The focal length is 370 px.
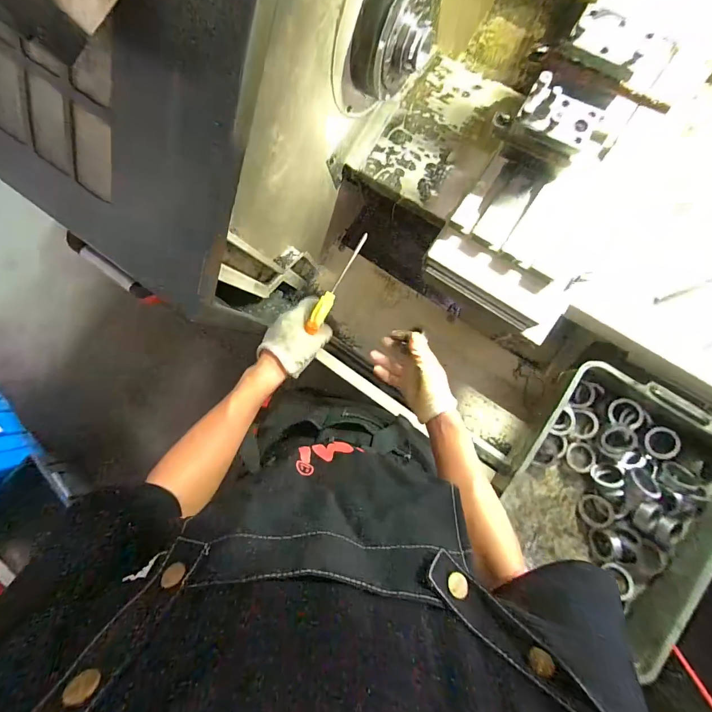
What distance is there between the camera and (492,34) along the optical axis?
31.75 inches

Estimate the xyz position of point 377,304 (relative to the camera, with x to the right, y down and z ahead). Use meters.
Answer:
(0.052, -0.126, 0.857)

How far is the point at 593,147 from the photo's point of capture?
1.675 ft

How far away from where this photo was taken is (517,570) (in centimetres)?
44.0

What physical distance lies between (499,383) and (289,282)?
51.6cm

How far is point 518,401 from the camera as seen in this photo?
829 millimetres

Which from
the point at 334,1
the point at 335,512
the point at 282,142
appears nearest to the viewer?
the point at 335,512

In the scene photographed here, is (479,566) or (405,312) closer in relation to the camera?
(479,566)

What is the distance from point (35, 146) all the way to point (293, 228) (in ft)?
1.226

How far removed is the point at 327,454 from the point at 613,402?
20.23 inches

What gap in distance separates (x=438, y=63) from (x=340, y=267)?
446mm

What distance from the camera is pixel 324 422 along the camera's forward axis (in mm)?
571

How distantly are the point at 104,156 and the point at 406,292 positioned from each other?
24.80 inches

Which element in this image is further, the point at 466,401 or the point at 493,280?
the point at 466,401

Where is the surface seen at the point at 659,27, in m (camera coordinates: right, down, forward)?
(0.442, -0.480, 0.500)

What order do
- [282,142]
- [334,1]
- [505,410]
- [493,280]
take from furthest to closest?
[505,410] → [493,280] → [282,142] → [334,1]

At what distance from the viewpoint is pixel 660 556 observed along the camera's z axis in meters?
0.612

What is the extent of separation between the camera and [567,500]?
2.225ft

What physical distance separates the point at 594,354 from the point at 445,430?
508mm

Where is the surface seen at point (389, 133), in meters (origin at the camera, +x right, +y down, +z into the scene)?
(0.062, -0.413, 0.649)

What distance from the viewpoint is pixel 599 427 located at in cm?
65.4

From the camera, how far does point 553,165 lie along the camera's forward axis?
48.3 cm

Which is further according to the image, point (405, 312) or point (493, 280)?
point (405, 312)
